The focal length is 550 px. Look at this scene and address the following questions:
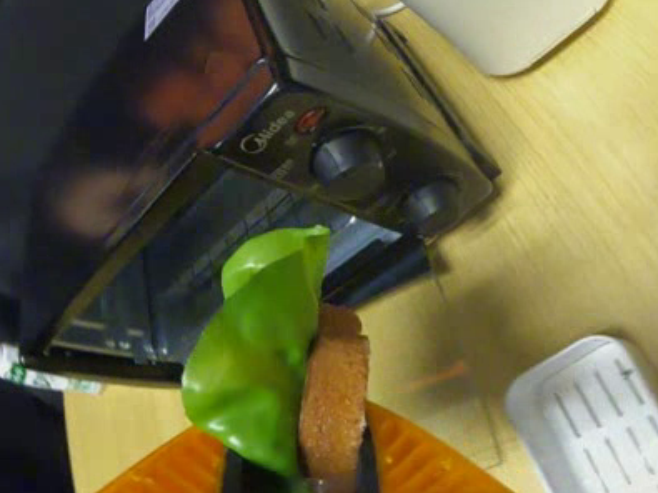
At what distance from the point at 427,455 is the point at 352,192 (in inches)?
6.90

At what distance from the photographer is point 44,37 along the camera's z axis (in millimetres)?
594

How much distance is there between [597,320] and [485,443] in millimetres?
111

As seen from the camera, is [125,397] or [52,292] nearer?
[52,292]

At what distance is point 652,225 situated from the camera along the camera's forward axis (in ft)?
0.888

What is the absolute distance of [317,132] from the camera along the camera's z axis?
24.0 cm

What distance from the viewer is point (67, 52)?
0.627 m

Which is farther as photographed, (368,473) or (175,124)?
(175,124)

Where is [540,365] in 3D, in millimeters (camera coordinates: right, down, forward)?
(122, 81, 293)

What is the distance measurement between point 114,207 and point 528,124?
0.876 feet

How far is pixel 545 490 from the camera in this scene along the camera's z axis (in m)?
0.277

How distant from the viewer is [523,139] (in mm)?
340

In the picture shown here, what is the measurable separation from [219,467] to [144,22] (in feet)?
1.158

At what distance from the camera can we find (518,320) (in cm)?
32.0

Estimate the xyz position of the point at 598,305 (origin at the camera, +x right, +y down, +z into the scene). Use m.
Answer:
(0.155, 0.042, 0.286)

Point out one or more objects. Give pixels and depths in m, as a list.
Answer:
- white ribbed tray [613,442]: 0.254 m
- black toaster oven [244,150]: 0.237 m

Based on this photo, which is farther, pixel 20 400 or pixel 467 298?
pixel 20 400

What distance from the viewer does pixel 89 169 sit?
12.85 inches
